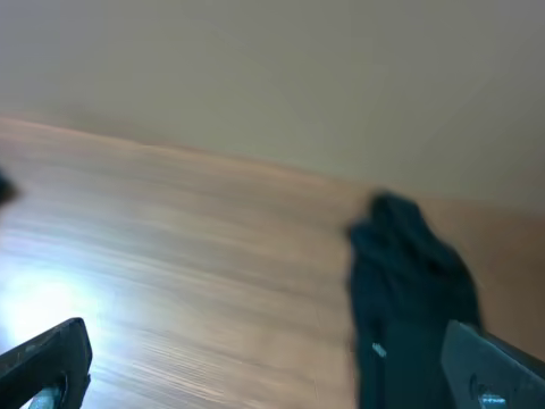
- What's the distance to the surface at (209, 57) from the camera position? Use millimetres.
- It's 520 millimetres away.
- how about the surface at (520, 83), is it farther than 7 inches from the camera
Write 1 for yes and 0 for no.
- 1
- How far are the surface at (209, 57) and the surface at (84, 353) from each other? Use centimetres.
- The distance is about 49 centimetres.
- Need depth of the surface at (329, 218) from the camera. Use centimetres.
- That's 59 centimetres.
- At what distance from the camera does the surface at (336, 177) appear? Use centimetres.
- I'd say 64 centimetres.
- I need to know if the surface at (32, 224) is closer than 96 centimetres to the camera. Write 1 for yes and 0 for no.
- 1
